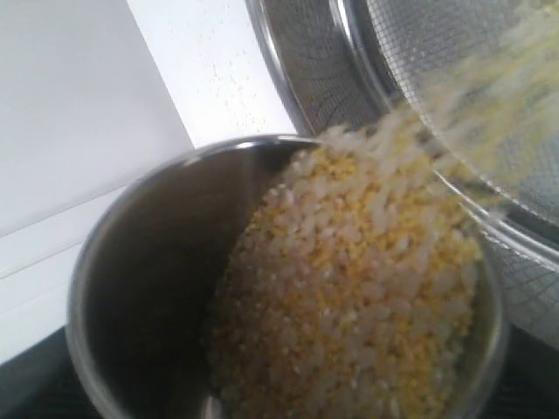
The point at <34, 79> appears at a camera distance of seventy-seven centimetres.
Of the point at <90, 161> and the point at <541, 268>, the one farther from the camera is the point at <90, 161>.
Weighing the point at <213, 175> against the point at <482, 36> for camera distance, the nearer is the point at <213, 175>.
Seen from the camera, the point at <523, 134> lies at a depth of fifteen centimetres.
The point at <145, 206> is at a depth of nine centimetres.
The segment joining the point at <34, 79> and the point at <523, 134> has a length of eighty-two centimetres.
